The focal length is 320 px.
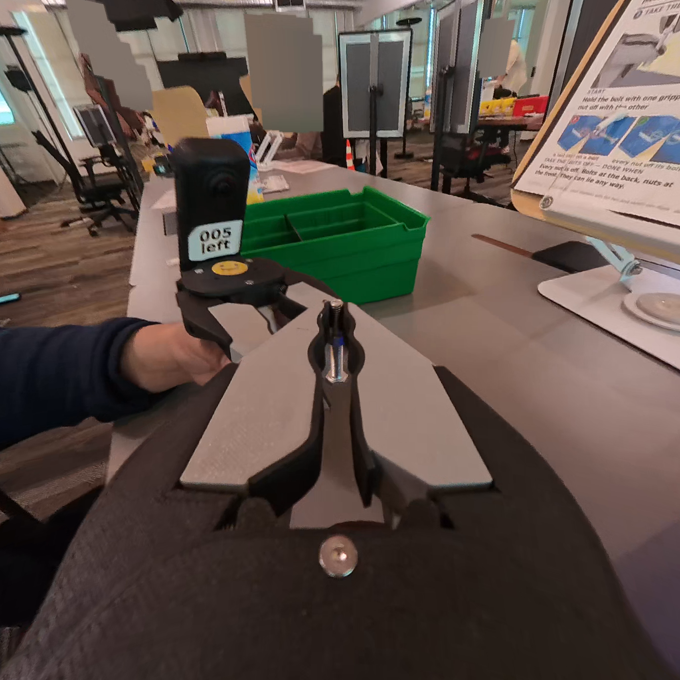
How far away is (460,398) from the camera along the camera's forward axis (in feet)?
0.278

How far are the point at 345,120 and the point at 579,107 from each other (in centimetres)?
113.6

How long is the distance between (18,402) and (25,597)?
15.9cm

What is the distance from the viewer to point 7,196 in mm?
4368

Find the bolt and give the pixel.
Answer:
[335, 349]

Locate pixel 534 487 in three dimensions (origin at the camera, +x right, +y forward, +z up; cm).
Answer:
(3.9, 6.4, -2.9)

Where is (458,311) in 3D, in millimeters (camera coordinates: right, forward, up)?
(146, 396, 36)

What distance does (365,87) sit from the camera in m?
1.163

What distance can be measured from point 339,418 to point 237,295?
0.445 feet

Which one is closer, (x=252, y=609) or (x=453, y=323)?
(x=252, y=609)

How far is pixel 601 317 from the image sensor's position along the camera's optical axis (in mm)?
358

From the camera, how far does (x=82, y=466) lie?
1.163 m

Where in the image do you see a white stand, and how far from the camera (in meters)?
[585, 296], 0.393 meters

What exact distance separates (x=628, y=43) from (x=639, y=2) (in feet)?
0.122

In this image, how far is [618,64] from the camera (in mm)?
303

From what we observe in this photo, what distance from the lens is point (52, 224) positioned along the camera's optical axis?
3.991 metres

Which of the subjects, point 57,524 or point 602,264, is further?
point 602,264

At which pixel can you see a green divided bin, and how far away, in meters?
(348, 250), 0.359 meters

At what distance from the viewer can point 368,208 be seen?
1.730 ft

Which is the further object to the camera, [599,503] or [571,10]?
[571,10]
